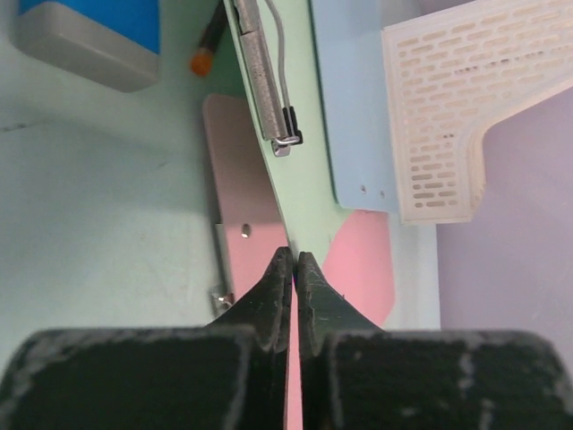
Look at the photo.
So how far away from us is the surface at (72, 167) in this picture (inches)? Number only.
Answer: 5.6
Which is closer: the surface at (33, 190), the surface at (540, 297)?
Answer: surface at (33, 190)
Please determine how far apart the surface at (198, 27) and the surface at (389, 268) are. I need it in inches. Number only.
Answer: 13.7
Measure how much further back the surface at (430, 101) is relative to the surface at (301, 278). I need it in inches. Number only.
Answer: 14.1
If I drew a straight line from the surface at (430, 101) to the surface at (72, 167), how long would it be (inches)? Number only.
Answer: 17.2
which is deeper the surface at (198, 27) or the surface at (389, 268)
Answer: surface at (389, 268)
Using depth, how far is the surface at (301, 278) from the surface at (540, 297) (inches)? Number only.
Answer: 29.4
